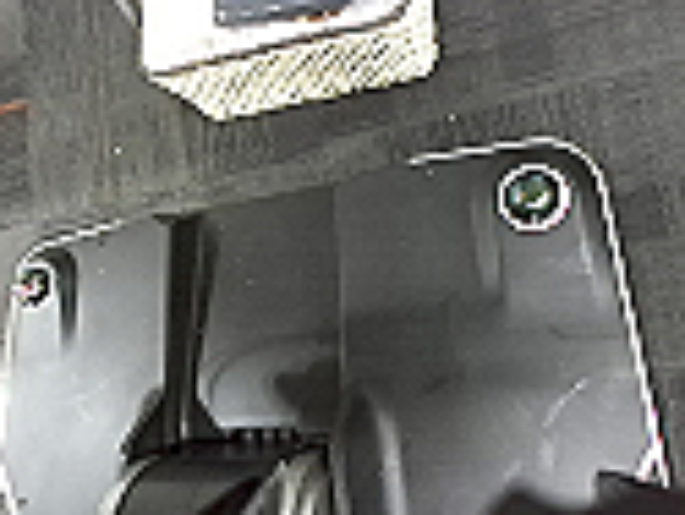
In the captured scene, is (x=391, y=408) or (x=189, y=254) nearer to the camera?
(x=391, y=408)

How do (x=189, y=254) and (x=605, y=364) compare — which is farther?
(x=189, y=254)

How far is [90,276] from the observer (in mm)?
547

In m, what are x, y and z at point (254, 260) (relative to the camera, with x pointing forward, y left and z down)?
(0.519, 0.094, 0.003)

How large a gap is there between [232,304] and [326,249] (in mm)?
118

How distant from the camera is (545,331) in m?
0.362

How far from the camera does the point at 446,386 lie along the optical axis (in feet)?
1.252

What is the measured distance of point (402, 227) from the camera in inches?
16.65

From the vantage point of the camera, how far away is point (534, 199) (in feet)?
1.213

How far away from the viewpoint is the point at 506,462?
1.165 ft

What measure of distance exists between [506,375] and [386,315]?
110mm

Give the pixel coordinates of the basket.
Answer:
(293, 63)

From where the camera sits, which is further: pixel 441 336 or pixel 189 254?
pixel 189 254

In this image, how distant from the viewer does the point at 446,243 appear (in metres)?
0.404

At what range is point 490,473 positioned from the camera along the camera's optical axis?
35.7 centimetres

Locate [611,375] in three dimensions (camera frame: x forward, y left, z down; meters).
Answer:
(0.341, -0.198, 0.087)

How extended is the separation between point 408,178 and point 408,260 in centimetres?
7.6

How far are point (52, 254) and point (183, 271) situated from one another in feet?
0.570
